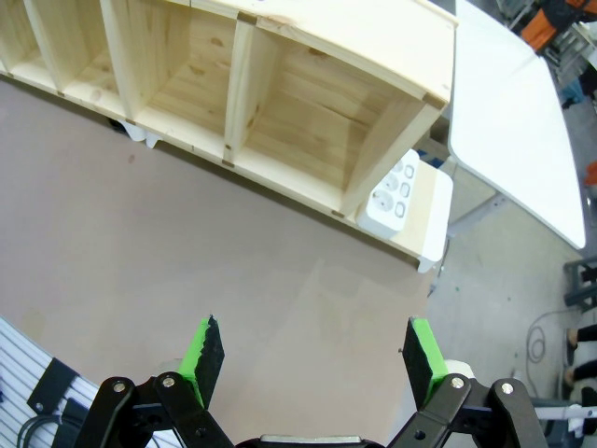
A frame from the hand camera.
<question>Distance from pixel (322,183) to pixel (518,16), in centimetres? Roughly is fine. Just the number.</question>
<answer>535</answer>
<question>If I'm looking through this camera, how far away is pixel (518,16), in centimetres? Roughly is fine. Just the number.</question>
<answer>349</answer>
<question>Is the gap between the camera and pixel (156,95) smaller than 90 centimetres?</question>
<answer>Yes.</answer>
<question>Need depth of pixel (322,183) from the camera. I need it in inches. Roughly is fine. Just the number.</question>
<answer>21</answer>
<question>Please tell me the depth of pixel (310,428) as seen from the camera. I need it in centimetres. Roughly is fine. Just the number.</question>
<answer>46</answer>
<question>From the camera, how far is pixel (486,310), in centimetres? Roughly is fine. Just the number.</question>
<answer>169</answer>
